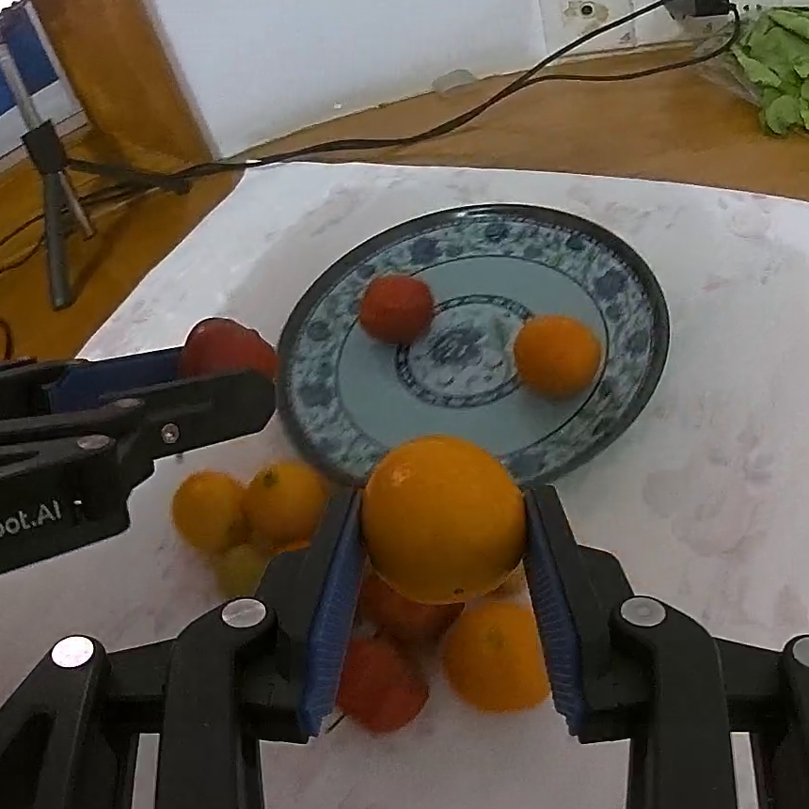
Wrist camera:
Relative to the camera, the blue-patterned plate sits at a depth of 10 inches.
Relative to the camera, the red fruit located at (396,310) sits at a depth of 10 inches.
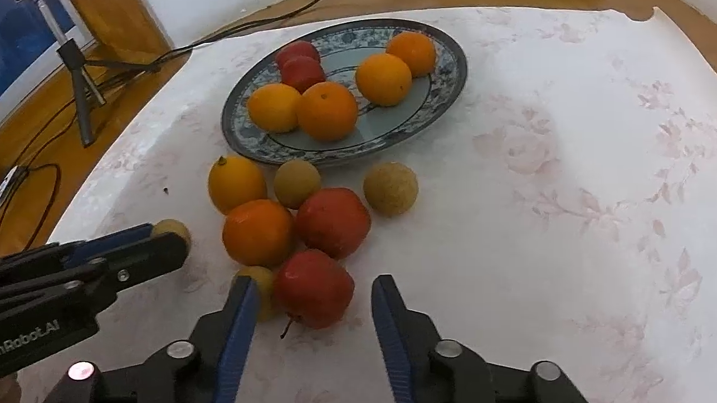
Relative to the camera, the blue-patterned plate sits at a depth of 11 inches.
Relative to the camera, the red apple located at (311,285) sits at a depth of 5 inches.
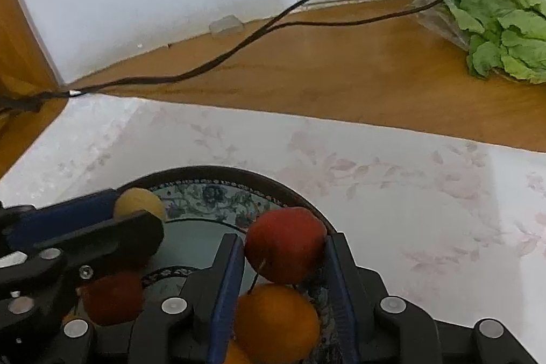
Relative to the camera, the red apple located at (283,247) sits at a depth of 4 inches.
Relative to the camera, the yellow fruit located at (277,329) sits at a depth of 4 inches.
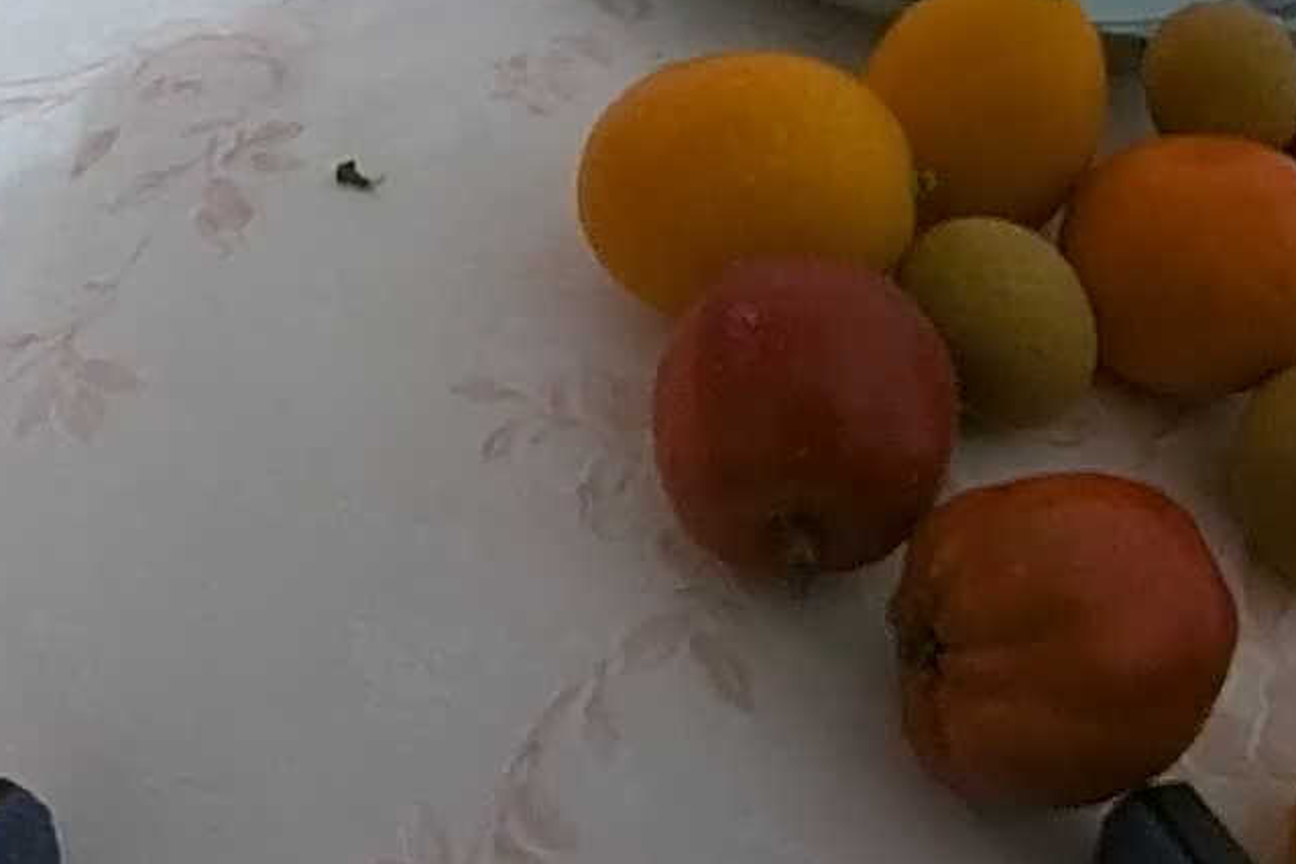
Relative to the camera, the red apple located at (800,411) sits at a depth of 4 inches.
